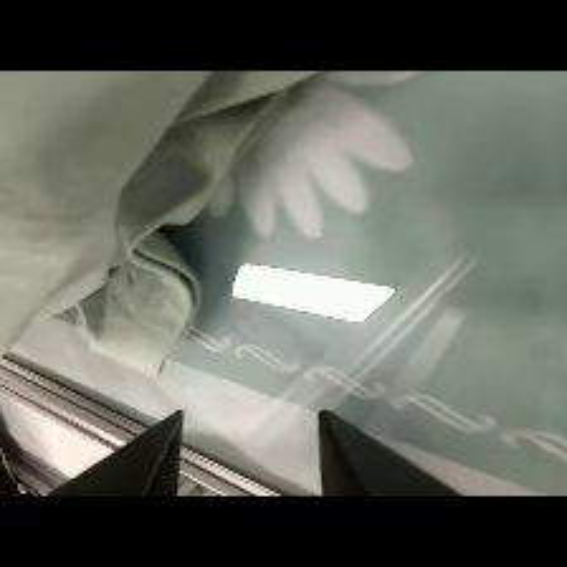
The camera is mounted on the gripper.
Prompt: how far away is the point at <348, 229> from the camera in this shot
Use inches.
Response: 7.4in, roughly.

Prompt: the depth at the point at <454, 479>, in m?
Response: It's roughly 0.220m from the lens.

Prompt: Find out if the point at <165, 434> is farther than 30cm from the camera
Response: no

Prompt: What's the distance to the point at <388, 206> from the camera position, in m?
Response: Somewhere near 0.173m.

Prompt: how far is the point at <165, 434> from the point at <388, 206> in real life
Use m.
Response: They're about 0.095m apart.

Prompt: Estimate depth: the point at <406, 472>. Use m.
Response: Approximately 0.143m.

